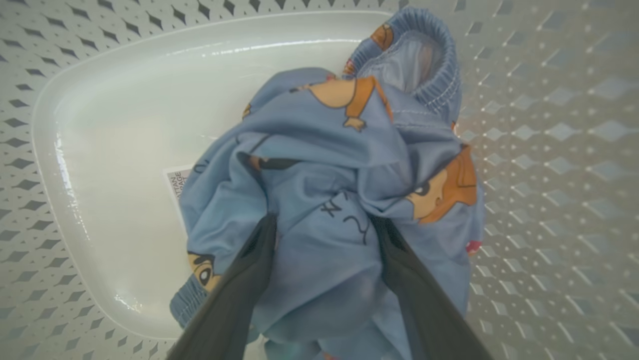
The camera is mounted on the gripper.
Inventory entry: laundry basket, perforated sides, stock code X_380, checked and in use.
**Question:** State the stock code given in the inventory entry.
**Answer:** The code is X_380.

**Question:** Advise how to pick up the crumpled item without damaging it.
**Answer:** Pinch a raised fold of the fabric gently and lift it slowly so that it doesn't snag.

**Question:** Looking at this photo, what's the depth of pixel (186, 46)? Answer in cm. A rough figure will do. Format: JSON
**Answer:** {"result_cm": 11}

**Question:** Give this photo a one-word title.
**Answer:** Laundry

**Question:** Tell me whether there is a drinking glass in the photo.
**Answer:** No, there is no drinking glass in view.

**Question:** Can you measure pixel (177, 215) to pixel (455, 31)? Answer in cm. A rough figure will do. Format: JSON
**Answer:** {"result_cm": 18}

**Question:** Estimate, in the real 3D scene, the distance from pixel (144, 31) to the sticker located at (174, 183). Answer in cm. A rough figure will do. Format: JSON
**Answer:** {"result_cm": 7}

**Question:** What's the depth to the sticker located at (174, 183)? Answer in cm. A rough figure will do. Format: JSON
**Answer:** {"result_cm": 12}

